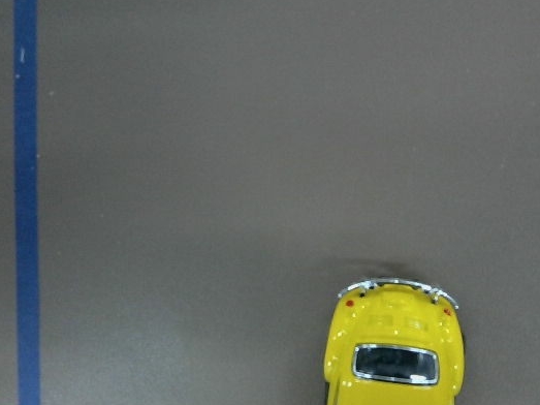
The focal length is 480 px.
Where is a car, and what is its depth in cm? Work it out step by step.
Pixel: (393, 356)
Opposite edges: (324, 374), (462, 376)
Size in pixels = √((462 − 324)² + (376 − 374)²) = 138 px
Physical size ≈ 4.6 cm
Distance = focal length × physical size ÷ size in pixels = 480 × 4.6 ÷ 138 = 16.0 cm
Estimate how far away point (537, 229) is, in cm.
17.6
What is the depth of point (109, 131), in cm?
19.7
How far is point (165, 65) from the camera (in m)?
0.193
